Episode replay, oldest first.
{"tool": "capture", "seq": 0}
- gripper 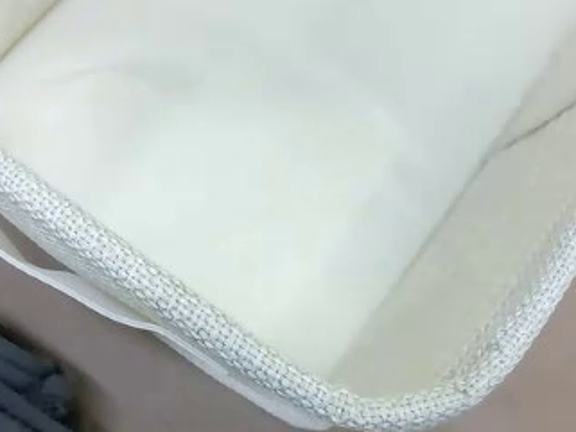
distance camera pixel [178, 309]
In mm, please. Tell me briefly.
I'd estimate 114 millimetres.

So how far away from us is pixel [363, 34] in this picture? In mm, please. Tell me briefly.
Maybe 289 millimetres.

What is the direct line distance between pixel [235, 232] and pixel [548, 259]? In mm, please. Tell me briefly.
Just about 156 millimetres.

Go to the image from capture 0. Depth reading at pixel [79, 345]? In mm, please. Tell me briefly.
Roughly 244 millimetres from the viewpoint.

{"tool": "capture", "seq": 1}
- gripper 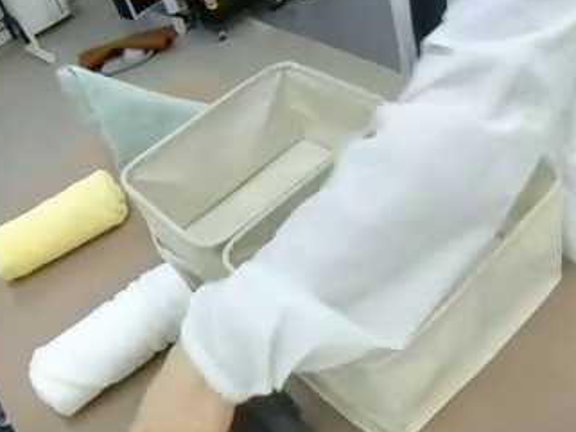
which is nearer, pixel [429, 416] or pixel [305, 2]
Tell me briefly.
Looks like pixel [429, 416].

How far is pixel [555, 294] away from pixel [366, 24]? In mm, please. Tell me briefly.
roughly 2442 millimetres

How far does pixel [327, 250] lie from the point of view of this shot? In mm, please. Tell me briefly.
Its depth is about 449 millimetres.

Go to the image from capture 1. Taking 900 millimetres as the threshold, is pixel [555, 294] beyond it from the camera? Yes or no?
no

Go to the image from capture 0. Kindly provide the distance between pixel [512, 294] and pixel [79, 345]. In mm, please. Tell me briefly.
About 179 millimetres apart.

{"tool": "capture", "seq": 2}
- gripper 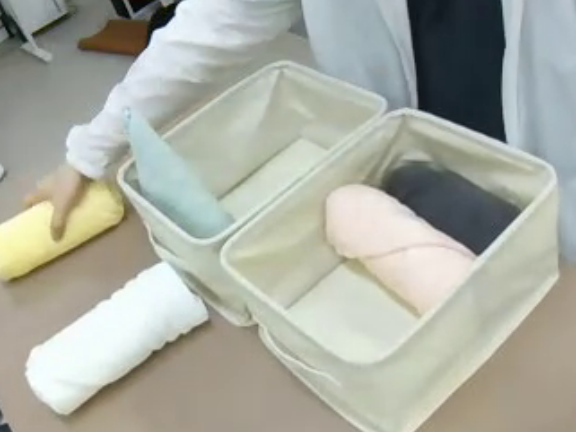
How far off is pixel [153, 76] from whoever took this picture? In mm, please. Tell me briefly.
About 828 millimetres.

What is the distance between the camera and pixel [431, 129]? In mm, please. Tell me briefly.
Depth: 703 millimetres.

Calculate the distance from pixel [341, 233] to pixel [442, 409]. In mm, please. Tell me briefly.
About 217 millimetres apart.

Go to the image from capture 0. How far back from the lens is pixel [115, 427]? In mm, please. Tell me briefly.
Maybe 236 millimetres.

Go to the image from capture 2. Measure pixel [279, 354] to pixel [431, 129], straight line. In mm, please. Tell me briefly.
Looks like 293 millimetres.

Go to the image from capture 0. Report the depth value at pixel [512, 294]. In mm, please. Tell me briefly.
120 millimetres from the camera.

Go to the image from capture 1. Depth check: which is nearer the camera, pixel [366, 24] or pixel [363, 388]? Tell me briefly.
Pixel [363, 388], it seems.

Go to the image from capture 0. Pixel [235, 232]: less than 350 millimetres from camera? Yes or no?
yes

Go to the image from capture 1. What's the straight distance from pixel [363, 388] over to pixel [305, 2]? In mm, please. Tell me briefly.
roughly 2953 millimetres

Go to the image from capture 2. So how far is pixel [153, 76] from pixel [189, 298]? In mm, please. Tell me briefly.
It's about 305 millimetres.

